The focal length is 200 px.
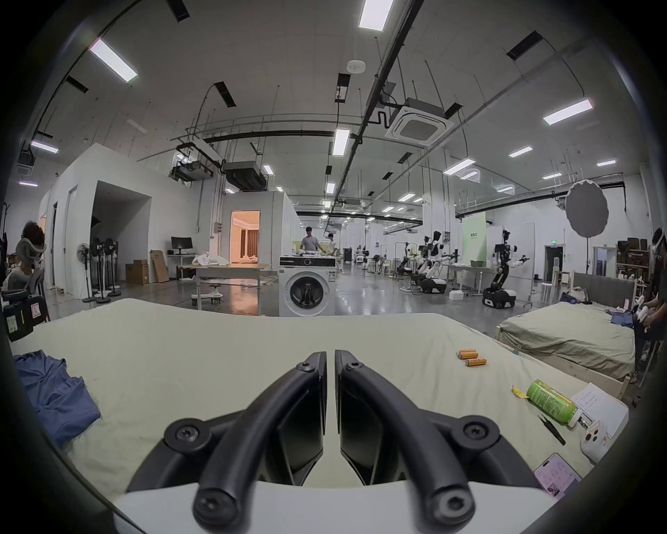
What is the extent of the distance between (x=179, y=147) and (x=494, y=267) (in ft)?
26.846

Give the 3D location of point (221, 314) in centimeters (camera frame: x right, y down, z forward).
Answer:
(-57.8, 23.9, 89.4)

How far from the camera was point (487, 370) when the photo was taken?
1.376 feet

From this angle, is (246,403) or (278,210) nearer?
(246,403)

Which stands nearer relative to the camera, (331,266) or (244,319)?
(244,319)

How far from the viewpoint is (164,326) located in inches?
24.07

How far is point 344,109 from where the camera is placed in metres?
4.694

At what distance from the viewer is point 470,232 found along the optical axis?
4647 millimetres

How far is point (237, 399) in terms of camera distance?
33.7cm

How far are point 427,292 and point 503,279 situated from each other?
197.5 centimetres

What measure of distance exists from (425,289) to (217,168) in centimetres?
757.7

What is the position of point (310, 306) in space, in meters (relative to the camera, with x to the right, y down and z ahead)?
(-0.254, 0.418, 2.108)

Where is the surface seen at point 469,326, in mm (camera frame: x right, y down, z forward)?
(1860, 806, 2229)

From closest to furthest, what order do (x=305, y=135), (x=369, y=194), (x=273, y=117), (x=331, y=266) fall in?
(x=331, y=266) → (x=305, y=135) → (x=273, y=117) → (x=369, y=194)

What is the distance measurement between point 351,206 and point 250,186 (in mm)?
4265

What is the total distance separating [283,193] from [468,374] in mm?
7268

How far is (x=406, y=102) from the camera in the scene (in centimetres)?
245.5

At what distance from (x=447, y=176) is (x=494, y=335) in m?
6.783

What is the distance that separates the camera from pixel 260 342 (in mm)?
641

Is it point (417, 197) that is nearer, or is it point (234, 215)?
point (234, 215)

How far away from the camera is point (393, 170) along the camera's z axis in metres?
8.488

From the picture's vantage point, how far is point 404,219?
7.863 metres

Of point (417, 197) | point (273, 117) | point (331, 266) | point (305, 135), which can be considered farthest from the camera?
point (417, 197)
